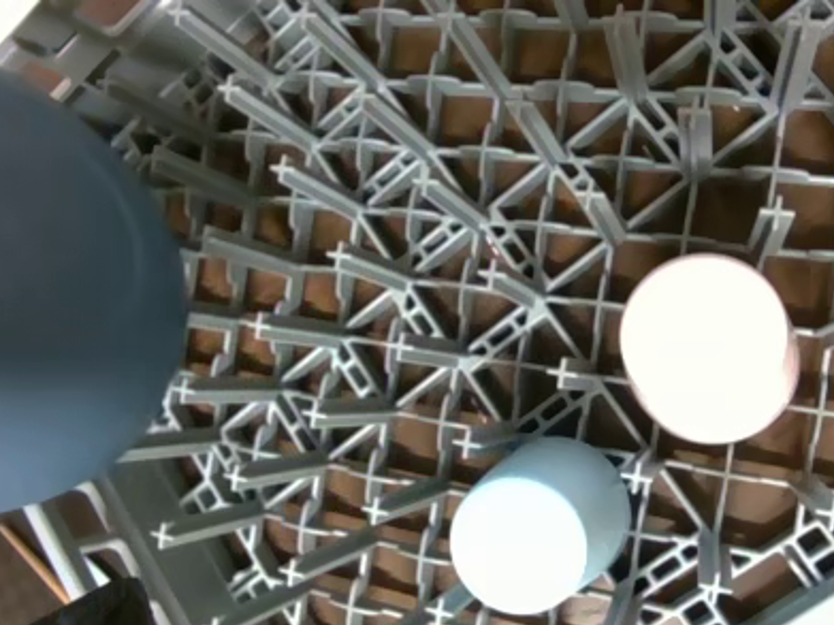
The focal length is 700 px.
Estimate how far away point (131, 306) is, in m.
0.267
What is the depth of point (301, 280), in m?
0.419
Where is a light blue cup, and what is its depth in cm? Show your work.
Position in the image: (542, 519)
Endpoints: (490, 470), (589, 582)
Span in the image = √((589 - 490)² + (582 - 470)²) = 149 px
True span ≈ 6.0 cm
Distance = focal length × true span / span in the image = 700 × 6.0 / 149 = 28.2 cm
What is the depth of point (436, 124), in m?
0.390
